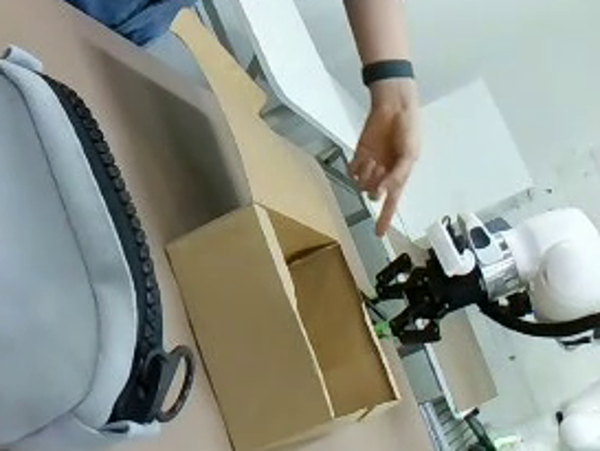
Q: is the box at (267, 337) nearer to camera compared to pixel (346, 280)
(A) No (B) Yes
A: B
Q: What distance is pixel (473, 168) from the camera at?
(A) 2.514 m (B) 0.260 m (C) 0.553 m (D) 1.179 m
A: A
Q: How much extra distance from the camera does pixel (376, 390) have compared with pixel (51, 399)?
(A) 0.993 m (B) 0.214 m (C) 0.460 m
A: C
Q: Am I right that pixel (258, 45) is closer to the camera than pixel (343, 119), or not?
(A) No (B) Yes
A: B
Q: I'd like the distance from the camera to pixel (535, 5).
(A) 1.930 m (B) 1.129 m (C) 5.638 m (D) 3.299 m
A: D
